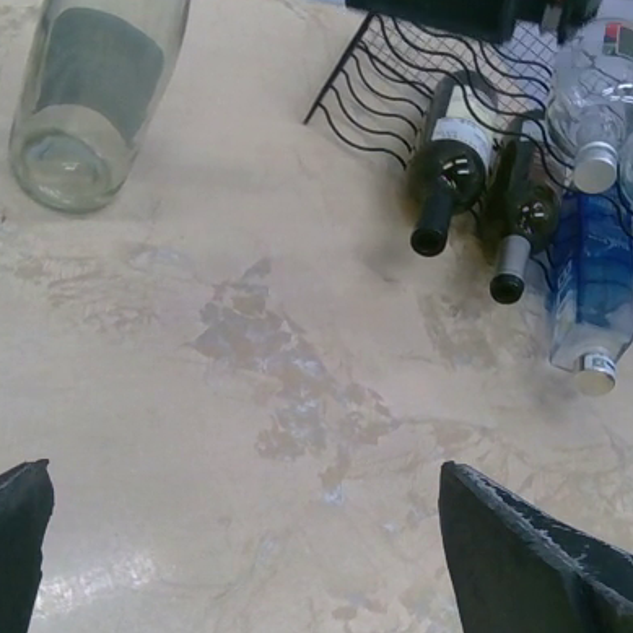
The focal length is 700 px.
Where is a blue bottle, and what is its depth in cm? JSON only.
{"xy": [594, 321], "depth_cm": 62.3}
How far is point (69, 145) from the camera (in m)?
0.450
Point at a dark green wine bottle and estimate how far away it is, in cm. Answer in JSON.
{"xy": [451, 161], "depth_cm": 63.3}
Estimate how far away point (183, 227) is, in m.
0.543
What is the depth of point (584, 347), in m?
0.618
